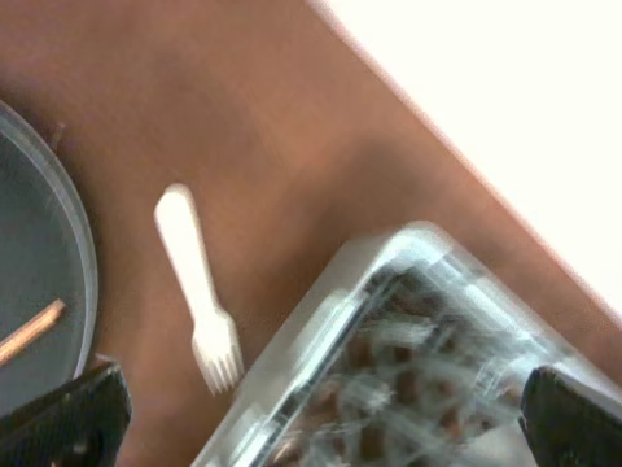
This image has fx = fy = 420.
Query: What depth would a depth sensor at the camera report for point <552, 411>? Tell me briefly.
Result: Point <552, 411> sits about 8.3 centimeters away.
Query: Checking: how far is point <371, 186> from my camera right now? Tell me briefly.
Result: I'd estimate 40.7 centimeters.
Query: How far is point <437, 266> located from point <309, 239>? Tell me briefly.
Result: They're about 12.0 centimeters apart.
